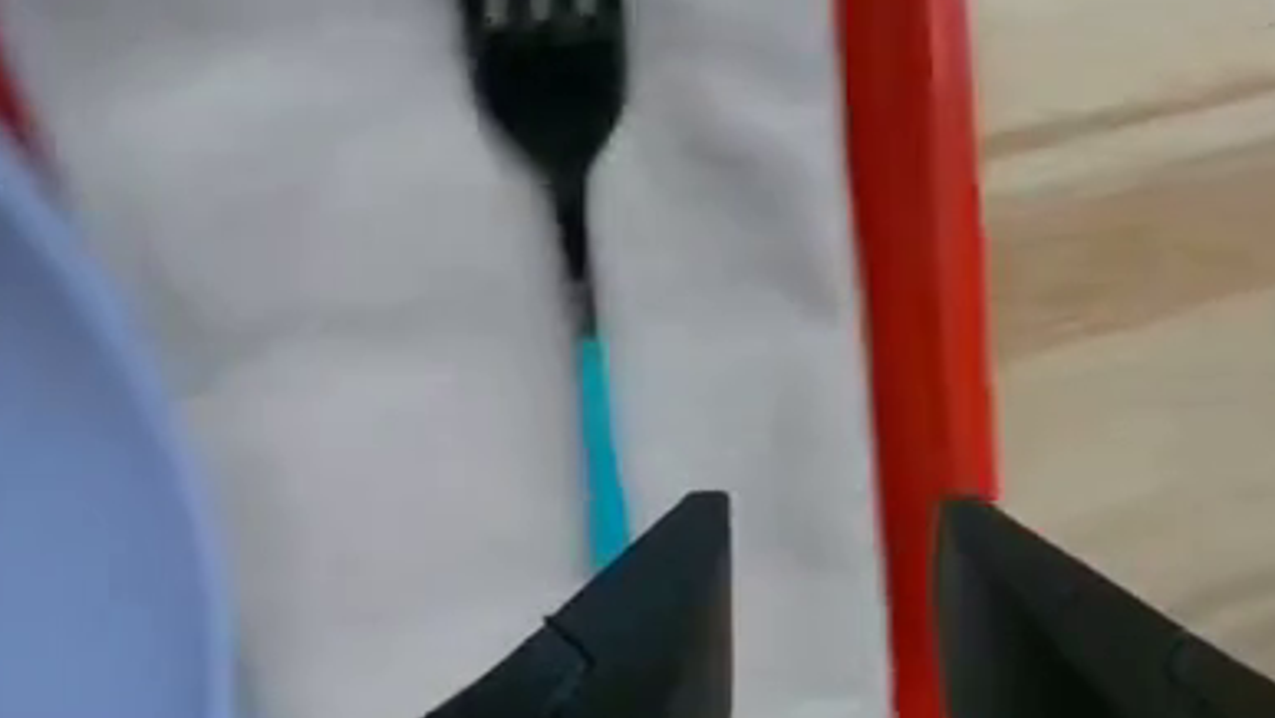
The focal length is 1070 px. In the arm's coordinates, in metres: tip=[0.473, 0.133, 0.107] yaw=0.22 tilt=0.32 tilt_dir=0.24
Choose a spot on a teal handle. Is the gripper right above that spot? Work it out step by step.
Teal handle: pixel (601, 439)
Spot straight below the gripper: (644, 306)
Gap right in the image ≈ -0.009 m
Gap up in the image ≈ -0.026 m
Image right, in the arm's axes = (cos(yaw), sin(yaw)) = (cos(0.22), sin(0.22)) = (0.976, 0.218)
Image up, in the arm's axes = (-sin(yaw), cos(yaw)) = (-0.218, 0.976)
Move = gap right * image right + gap up * image up = -0.009 * (0.976, 0.218) + (-0.026) * (-0.218, 0.976) = (-0.003, -0.027) m
Target = tip + move = (0.473, 0.133) + (-0.003, -0.027) = (0.470, 0.106) m
Distance to move = sqrt((-0.003)^2 + (-0.027)^2) = 0.027 m
Lined up (within 0.02 m)? 0.027 >= 0.02, so no
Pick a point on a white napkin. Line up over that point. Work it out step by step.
White napkin: pixel (314, 258)
Spot straight below the gripper: (644, 306)
Gap right in the image ≈ -0.054 m
Gap up in the image ≈ 0.013 m
Image right, in the arm's axes = (cos(yaw), sin(yaw)) = (cos(0.22), sin(0.22)) = (0.976, 0.218)
Image up, in the arm's axes = (-sin(yaw), cos(yaw)) = (-0.218, 0.976)
Move = gap right * image right + gap up * image up = -0.054 * (0.976, 0.218) + 0.013 * (-0.218, 0.976) = (-0.056, 0.001) m
Target = tip + move = (0.473, 0.133) + (-0.056, 0.001) = (0.417, 0.134) m
Distance to move = sqrt((-0.056)^2 + 0.001^2) = 0.056 m
Already lined up (within 0.02 m)? 0.056 >= 0.02, so no
